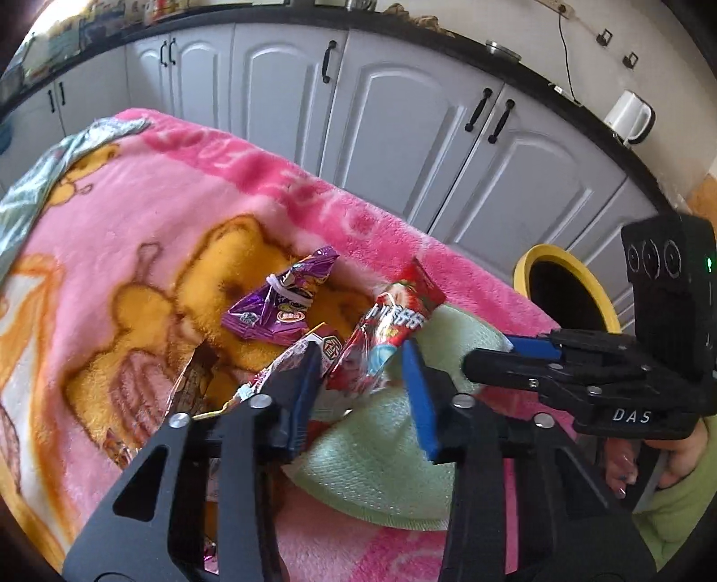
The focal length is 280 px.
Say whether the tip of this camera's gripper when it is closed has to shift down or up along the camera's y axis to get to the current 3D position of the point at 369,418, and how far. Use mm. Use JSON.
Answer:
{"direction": "down", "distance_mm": 23}

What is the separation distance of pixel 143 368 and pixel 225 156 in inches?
8.64

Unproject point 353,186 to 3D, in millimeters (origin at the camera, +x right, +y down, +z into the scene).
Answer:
(-17, -305, 823)

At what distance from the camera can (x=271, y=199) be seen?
20.7cm

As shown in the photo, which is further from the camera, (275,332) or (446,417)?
(275,332)

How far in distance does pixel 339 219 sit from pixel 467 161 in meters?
0.549

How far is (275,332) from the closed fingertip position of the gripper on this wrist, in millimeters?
48

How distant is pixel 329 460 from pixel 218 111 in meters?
1.098

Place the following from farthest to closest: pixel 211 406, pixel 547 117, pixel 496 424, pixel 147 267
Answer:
pixel 547 117
pixel 147 267
pixel 211 406
pixel 496 424

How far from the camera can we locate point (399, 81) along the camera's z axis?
1.721 feet

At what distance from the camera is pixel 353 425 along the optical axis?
107 mm

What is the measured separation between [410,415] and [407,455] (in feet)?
0.062

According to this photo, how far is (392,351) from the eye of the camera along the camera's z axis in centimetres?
11.5

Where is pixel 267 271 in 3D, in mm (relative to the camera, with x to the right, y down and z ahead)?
(-62, -9, 181)

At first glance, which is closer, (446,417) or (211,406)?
(446,417)

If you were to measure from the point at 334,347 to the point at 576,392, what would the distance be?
11.8cm

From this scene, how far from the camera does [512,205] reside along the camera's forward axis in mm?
637

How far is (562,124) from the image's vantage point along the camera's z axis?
1.364ft

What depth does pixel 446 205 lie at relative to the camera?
2.411ft

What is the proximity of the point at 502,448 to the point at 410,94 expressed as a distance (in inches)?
27.62

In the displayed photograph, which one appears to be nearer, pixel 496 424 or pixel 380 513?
pixel 496 424

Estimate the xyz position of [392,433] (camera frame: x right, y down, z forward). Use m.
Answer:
(0.015, 0.066, 0.109)

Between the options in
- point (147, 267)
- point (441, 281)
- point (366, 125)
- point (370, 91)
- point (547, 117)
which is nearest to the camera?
point (147, 267)

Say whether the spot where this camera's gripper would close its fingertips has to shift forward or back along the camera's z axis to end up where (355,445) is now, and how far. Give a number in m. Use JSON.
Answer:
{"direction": "back", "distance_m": 0.027}

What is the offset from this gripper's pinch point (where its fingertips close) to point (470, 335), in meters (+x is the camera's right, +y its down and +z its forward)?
(0.063, -0.006, 0.015)

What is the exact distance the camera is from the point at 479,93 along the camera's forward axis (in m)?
0.468

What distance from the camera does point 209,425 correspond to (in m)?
0.069
